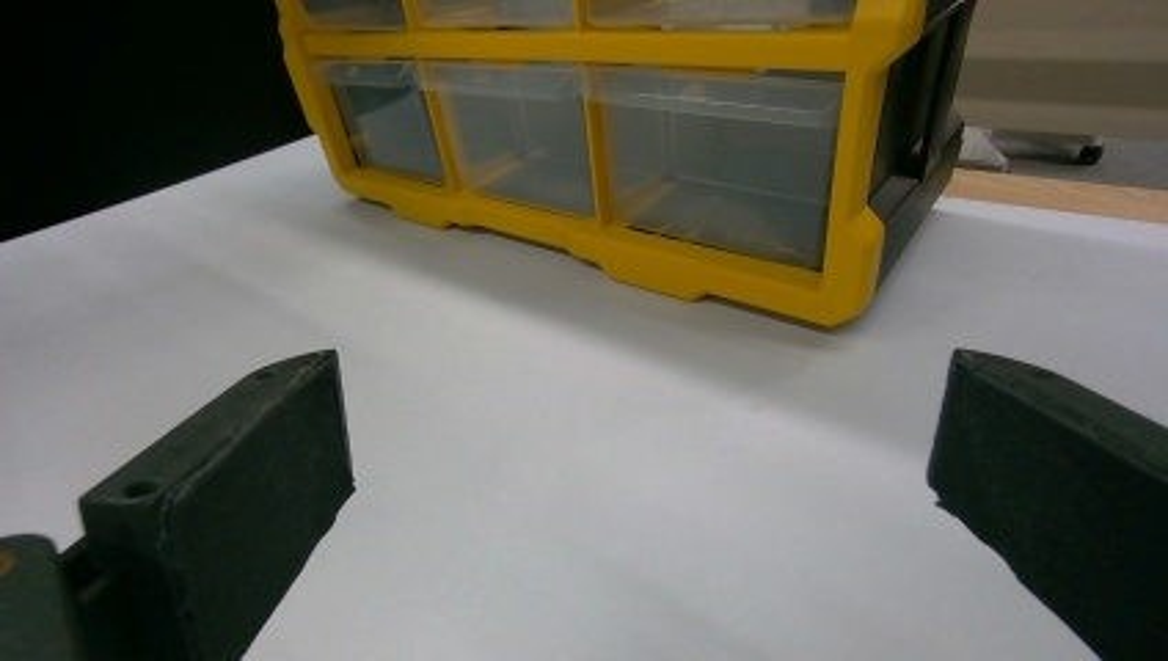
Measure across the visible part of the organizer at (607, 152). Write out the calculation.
Actual size ~ 41.1 cm
Edges: (329, 163), (954, 163)
Size in pixels = 954 - 329 = 625 px
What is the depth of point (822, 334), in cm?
25.8
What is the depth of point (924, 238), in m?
0.31
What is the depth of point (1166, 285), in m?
0.26
